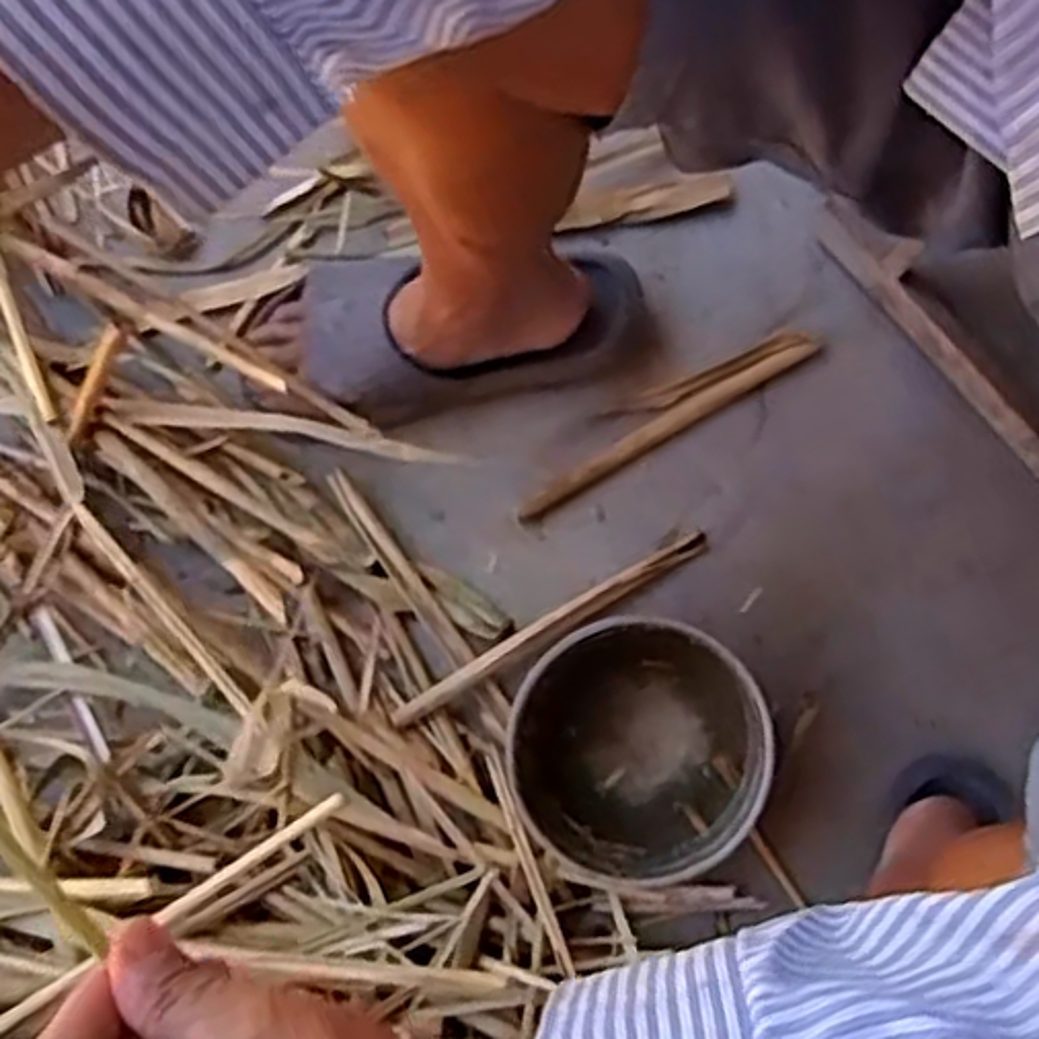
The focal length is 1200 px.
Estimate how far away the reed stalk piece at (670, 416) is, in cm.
83.0
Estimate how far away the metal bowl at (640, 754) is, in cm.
76.2
